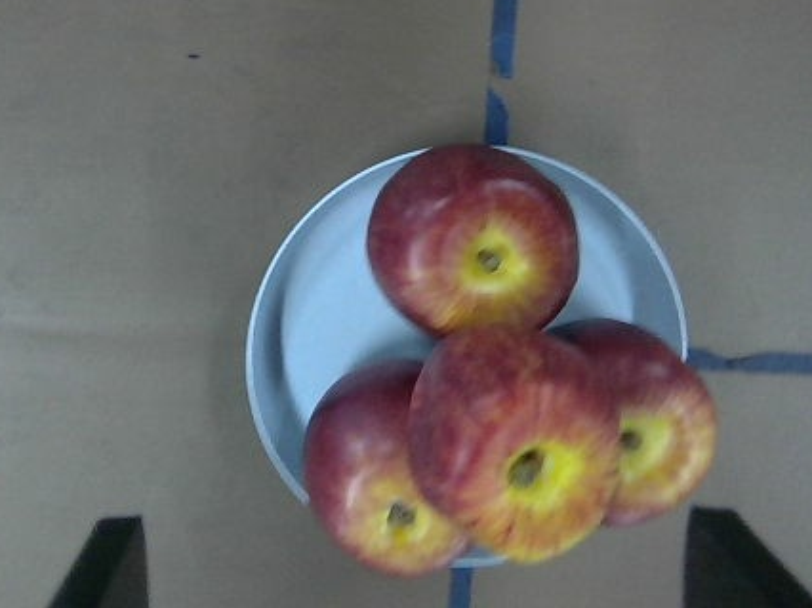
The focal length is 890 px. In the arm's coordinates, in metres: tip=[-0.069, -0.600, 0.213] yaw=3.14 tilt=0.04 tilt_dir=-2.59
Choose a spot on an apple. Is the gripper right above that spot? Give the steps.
Apple: pixel (469, 231)
Going straight down, the gripper lands at: (359, 311)
Error right in the picture ≈ 0.036 m
Error up in the picture ≈ 0.040 m
Picture right, in the arm's axes = (cos(yaw), sin(yaw)) = (cos(3.14), sin(3.14)) = (-1.000, 0.002)
Picture up, in the arm's axes = (-sin(yaw), cos(yaw)) = (-0.002, -1.000)
Move = error right × picture right + error up × picture up = 0.036 × (-1.000, 0.002) + 0.040 × (-0.002, -1.000) = (-0.036, -0.040) m
New position = tip + move = (-0.069, -0.600) + (-0.036, -0.040) = (-0.105, -0.640) m
Distance to move = √((-0.036)² + (-0.040)²) = 0.054 m
Lined up (within 0.02 m)? 0.054 ≥ 0.02, so no
